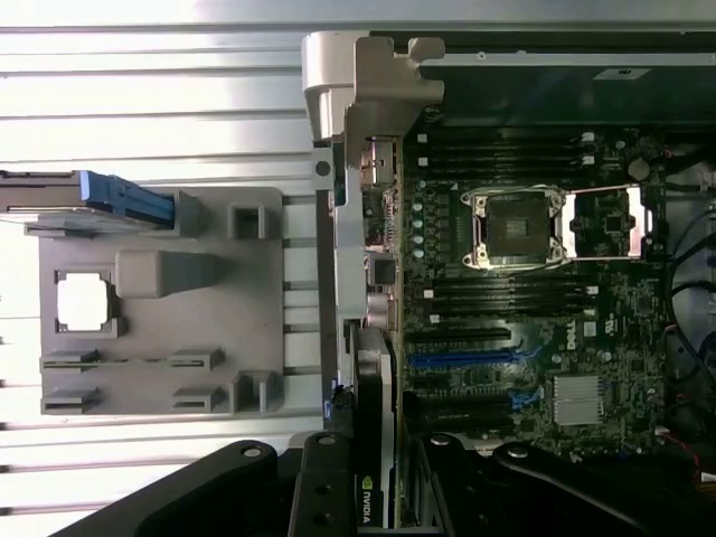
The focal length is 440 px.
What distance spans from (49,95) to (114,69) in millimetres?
64

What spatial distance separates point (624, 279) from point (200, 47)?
44.8 centimetres

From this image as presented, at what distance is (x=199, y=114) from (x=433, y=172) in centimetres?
22.1

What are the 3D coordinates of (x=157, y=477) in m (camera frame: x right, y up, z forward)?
(-0.189, -0.192, 0.412)

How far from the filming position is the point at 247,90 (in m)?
0.405

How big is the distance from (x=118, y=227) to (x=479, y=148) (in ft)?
1.030

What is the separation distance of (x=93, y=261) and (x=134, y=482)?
0.211m

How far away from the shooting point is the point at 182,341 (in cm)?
40.5

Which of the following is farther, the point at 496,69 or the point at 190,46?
the point at 190,46

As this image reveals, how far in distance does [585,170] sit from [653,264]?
0.361ft

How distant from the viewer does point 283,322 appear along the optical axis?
412mm

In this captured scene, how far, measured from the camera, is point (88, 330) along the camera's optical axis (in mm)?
388

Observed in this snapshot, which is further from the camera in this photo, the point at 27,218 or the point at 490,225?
the point at 490,225

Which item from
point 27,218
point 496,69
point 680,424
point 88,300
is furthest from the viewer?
point 680,424

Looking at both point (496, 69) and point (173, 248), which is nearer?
point (496, 69)

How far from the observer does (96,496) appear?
1.348 feet

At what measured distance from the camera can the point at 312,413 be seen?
0.415 metres

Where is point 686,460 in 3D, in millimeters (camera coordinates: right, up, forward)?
(300, -170, 397)

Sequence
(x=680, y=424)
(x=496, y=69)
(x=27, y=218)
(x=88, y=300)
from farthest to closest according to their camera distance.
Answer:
(x=680, y=424) → (x=88, y=300) → (x=27, y=218) → (x=496, y=69)

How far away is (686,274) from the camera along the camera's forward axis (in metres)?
0.419

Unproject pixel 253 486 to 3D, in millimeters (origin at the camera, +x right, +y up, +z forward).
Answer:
(-22, -45, 93)

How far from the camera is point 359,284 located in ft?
0.798

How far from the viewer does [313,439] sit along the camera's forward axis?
0.107m
